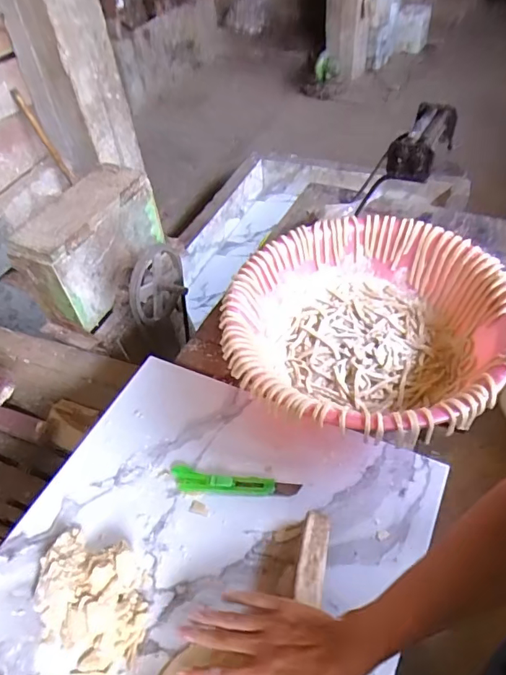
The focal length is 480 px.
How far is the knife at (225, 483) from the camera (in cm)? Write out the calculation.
Edge pixels: (170, 472), (297, 493)
True size across the line of sight: about 17.4 cm
Apparent size = sqrt((297 - 170)^2 + (493 - 472)^2) = 129 px
Depth = focal length * true size / apparent size = 480 * 17.4 / 129 = 64.7 cm
